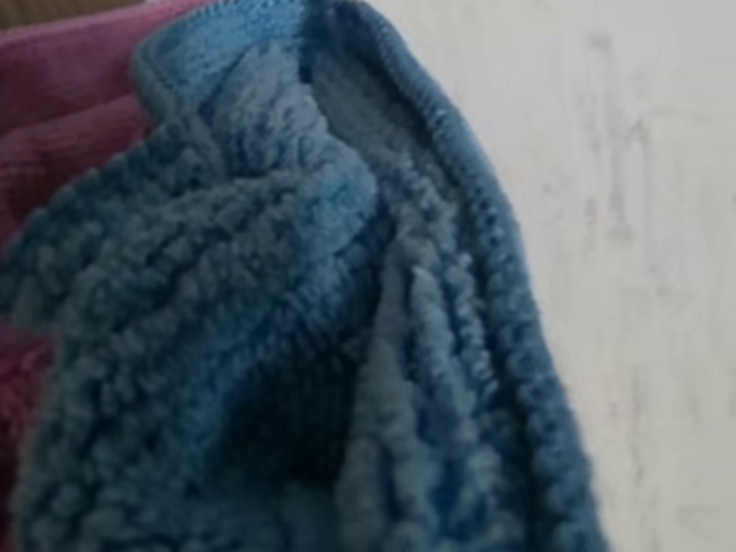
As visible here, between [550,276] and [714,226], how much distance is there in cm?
6.5

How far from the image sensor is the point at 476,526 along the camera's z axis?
0.065 m

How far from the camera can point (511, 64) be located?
21.3 cm

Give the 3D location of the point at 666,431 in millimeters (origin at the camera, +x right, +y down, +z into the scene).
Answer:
(139, 72, 273)

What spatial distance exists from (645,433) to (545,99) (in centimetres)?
16.5

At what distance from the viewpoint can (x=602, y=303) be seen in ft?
0.819

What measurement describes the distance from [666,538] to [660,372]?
11.0 centimetres

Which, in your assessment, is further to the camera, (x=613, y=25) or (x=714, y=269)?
(x=714, y=269)

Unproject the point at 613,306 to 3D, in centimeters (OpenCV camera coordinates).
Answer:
(10.4, 1.3, 24.9)

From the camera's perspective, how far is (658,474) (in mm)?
287

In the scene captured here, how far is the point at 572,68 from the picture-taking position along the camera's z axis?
0.208 m

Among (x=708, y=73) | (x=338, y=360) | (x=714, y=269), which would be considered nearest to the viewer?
(x=338, y=360)

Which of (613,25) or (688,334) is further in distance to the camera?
(688,334)

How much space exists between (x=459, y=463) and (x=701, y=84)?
0.186 metres

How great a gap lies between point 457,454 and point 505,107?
17.7cm

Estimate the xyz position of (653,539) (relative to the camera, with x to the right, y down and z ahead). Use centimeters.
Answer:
(15.0, 13.9, 31.0)

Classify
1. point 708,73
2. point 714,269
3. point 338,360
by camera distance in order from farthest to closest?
point 714,269, point 708,73, point 338,360

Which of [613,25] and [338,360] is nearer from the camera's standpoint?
[338,360]

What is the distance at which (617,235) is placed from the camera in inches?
9.18

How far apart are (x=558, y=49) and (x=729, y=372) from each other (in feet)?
0.509

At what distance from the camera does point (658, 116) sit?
0.680 ft

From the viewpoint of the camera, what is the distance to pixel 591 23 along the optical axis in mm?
199

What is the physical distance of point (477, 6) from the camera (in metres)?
0.207
